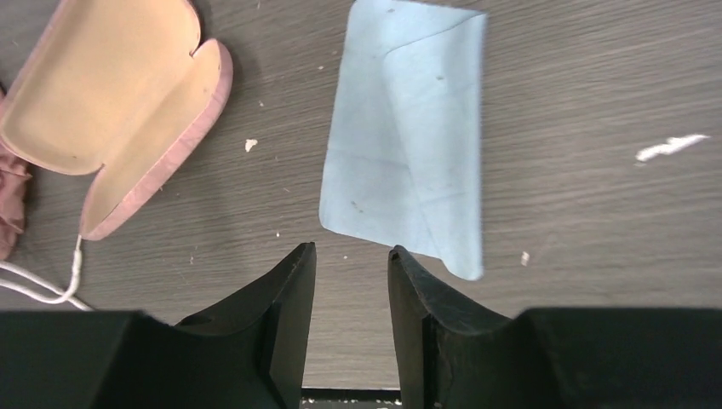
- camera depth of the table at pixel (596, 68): 18.1 centimetres
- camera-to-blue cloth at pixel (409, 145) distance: 21.4 centimetres
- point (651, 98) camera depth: 17.9 centimetres
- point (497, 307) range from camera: 23.0 centimetres
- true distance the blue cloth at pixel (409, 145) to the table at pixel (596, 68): 10.0 centimetres
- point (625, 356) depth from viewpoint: 3.1 centimetres
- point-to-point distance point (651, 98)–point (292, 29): 19.2 centimetres
